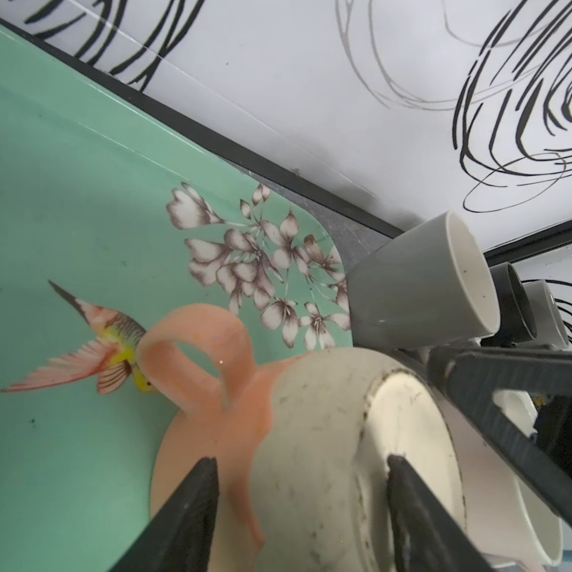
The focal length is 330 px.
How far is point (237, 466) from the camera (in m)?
0.096
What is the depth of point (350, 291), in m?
0.251
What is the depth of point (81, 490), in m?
0.116
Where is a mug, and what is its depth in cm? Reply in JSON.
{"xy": [420, 289], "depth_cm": 20.5}
